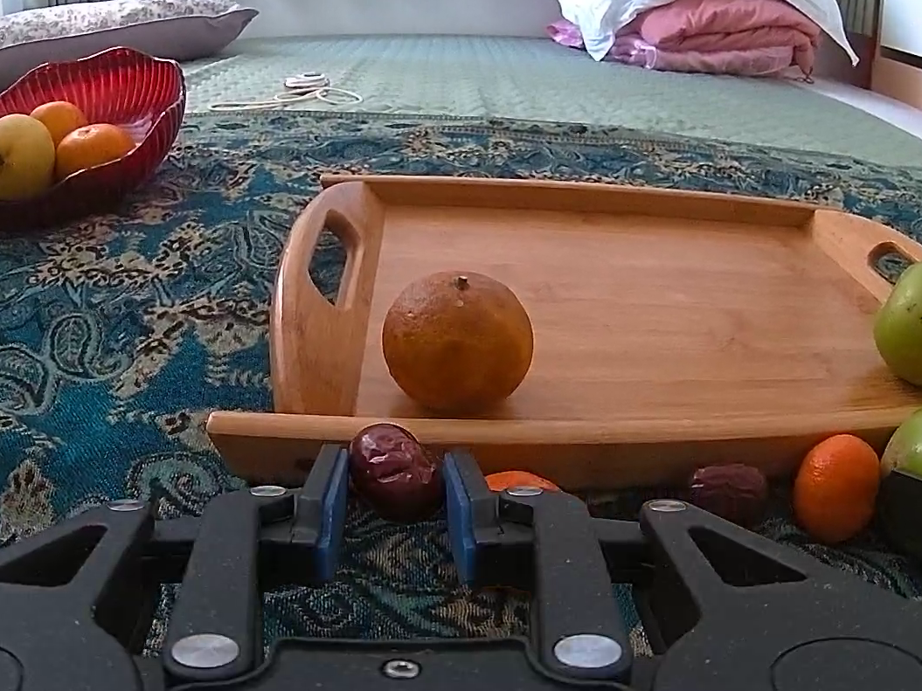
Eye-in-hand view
Switching sharp focus from the large dull orange located at column 458, row 341 to the wrinkled dark red date, should the focus distance move nearer or farther?
[A] farther [B] nearer
=> [B] nearer
Using a heat-style depth colormap where near is light and far is dark, would the wrinkled dark red date or the large dull orange located at column 458, row 341 be the lighter patch? Choose the wrinkled dark red date or the large dull orange located at column 458, row 341.
[A] the large dull orange [B] the wrinkled dark red date
=> [B] the wrinkled dark red date
